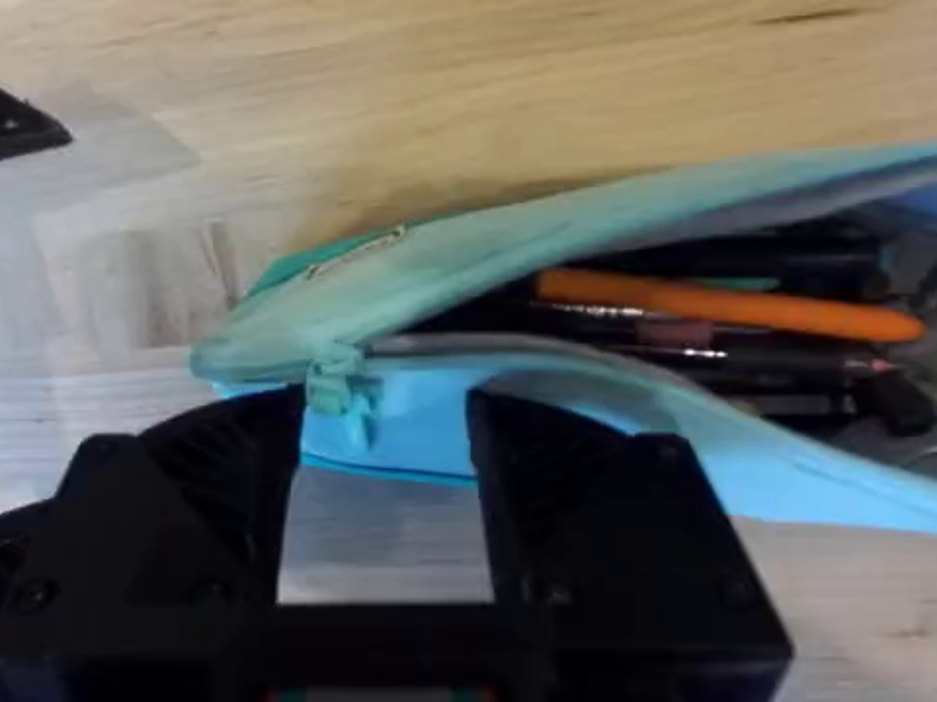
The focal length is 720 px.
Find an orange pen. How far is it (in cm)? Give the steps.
Location: (731, 307)
Opposite edges: (535, 281), (925, 330)
Size in the image = sqrt((925 - 535)^2 + (330 - 281)^2) = 393 px
Physical size: about 11.3 cm
Distance from the camera = focal length * physical size / size in the image = 720 * 11.3 / 393 = 20.7 cm
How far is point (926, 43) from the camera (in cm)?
23.1
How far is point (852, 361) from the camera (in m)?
0.21
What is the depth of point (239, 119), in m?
0.27
